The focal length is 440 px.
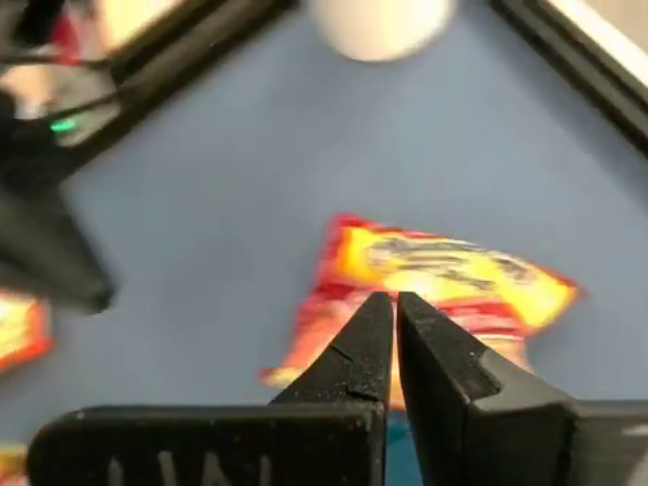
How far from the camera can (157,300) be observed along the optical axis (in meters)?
0.318

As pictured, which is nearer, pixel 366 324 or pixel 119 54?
pixel 366 324

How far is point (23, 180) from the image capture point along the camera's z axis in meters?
0.161

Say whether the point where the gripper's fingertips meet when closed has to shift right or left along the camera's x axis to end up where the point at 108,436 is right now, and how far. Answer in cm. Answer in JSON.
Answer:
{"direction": "left", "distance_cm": 3.6}

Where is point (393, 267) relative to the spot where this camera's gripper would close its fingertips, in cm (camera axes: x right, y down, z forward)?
(1.6, -0.5, 11.1)

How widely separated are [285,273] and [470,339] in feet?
0.700

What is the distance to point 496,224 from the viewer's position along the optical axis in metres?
0.239

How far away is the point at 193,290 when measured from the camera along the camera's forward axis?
308 mm

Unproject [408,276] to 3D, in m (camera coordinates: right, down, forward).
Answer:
(0.041, 0.016, 0.212)

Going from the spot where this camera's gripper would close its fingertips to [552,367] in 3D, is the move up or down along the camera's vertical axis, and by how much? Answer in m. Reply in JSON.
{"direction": "down", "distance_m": 0.044}

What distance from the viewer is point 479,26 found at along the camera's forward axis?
10.90 inches

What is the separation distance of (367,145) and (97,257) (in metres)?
0.181

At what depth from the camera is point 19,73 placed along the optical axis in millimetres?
393

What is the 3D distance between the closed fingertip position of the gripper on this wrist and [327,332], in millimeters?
118

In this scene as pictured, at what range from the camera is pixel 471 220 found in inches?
9.64

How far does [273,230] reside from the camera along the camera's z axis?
0.972 feet

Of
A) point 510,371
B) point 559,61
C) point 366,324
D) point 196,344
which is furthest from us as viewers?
point 196,344

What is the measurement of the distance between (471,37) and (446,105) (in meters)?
0.052

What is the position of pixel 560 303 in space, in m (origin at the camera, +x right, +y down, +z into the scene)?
(0.110, 0.028, 0.195)

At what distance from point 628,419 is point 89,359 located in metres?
0.357

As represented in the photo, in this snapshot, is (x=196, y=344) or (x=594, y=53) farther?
(x=196, y=344)

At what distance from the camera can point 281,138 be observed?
31.5 cm

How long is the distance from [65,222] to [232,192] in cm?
16.5

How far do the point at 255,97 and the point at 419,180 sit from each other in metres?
0.149

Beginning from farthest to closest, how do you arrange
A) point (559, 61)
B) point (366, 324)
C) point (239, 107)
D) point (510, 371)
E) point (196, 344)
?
1. point (239, 107)
2. point (196, 344)
3. point (559, 61)
4. point (366, 324)
5. point (510, 371)

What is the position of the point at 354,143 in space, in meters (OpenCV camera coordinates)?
(0.021, -0.066, 0.290)

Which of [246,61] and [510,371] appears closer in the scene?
[510,371]
